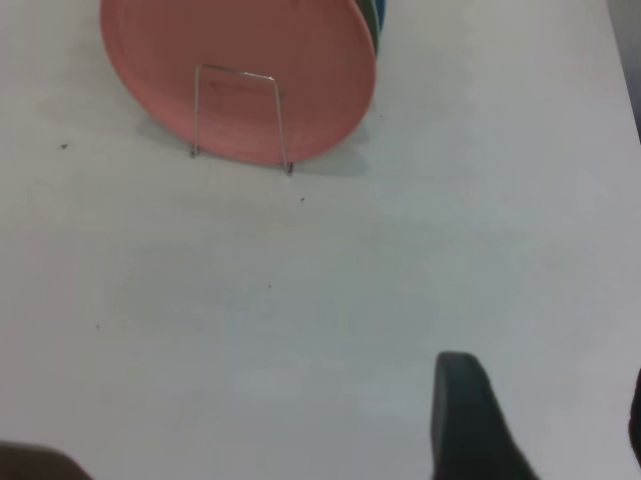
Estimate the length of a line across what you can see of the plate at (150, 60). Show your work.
Physical span: about 19.9 cm
Opposite edges: (125, 86), (374, 86)
Span in the image = 374 - 125 = 249 px
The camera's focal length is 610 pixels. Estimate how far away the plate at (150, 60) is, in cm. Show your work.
Depth = focal length * physical span / span in the image = 610 * 19.9 / 249 = 48.8 cm
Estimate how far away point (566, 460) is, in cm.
42.7
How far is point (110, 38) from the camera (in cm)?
46.9
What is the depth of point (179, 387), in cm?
42.8
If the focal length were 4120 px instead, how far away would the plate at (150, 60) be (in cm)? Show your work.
Depth = focal length * physical span / span in the image = 4120 * 19.9 / 249 = 329.3 cm
